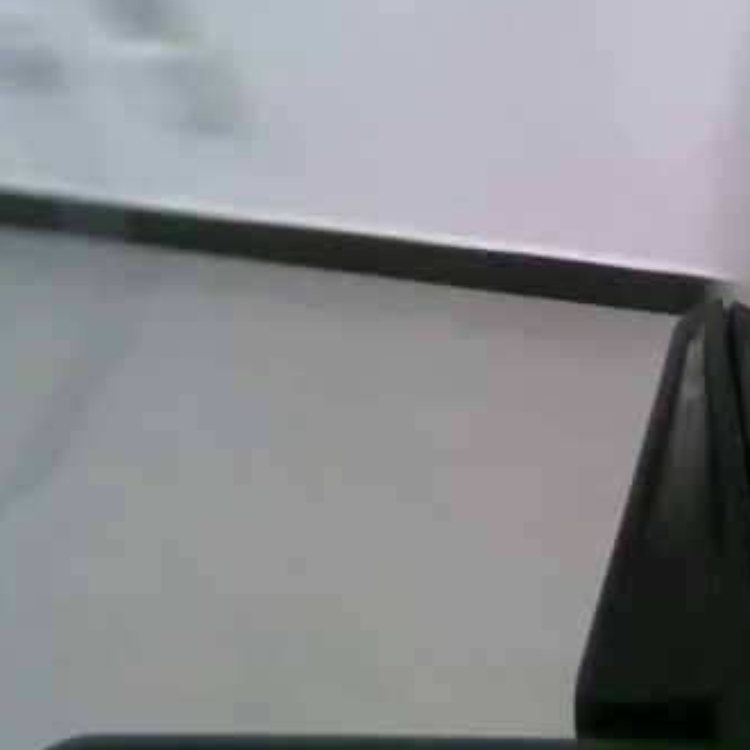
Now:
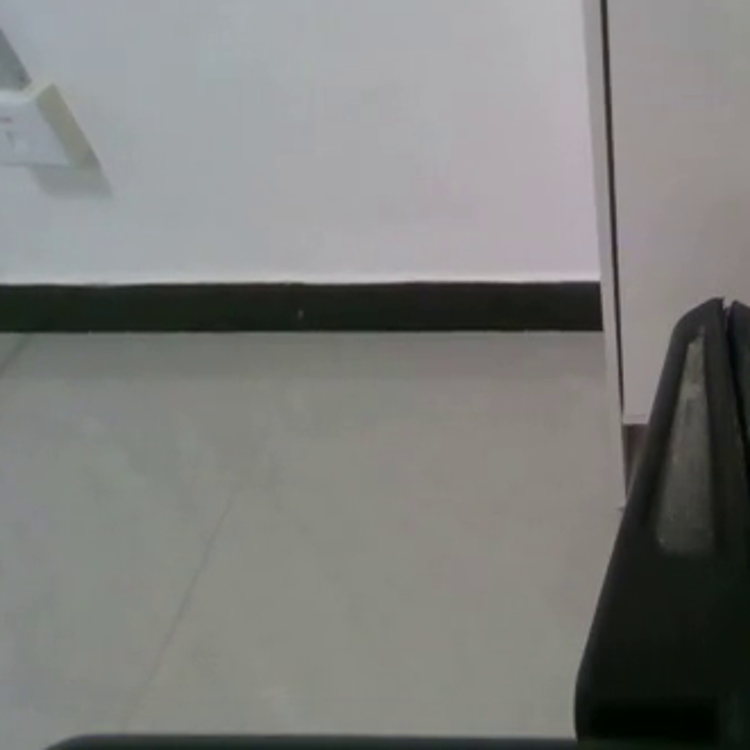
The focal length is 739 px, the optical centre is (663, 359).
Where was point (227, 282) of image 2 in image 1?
[358, 231]
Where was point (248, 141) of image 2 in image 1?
[394, 117]
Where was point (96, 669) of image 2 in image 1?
[254, 586]
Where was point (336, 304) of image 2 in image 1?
[457, 265]
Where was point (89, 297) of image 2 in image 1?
[230, 227]
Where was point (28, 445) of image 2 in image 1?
[181, 363]
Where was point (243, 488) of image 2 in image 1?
[369, 435]
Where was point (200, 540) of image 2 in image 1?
[334, 480]
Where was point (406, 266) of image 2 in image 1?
[527, 241]
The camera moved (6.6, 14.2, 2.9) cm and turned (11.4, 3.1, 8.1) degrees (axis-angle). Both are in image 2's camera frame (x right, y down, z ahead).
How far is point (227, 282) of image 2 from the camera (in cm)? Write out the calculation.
Match in image 1: (358, 231)
Lens distortion: small
Corrected for the turn = (358, 231) rotated by (-11.4, -3.1, -8.1) degrees = (308, 425)
Parallax in y = 425 - 282 = 143 px
Pixels from centre = 425 - 359 = 66 px
Depth = (focal length * move down - pixels from centre * move ahead) / parallax = (739 * 14.2 - 66 * 2.9) / 143 = (10493.8 - 191.4) / 143 = 10302.4 / 143 = 72.0 cm
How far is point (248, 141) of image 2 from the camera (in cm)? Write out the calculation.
Match in image 1: (394, 117)
Lens distortion: small
Corrected for the turn = (394, 117) rotated by (-11.4, -3.1, -8.1) degrees = (338, 310)
Parallax in y = 310 - 141 = 169 px
Pixels from centre = 310 - 359 = -49 px
Depth = (focal length * move down - pixels from centre * move ahead) / parallax = (739 * 14.2 - (-49) * 2.9) / 169 = (10493.8 - (-142.1)) / 169 = 10635.9 / 169 = 62.9 cm
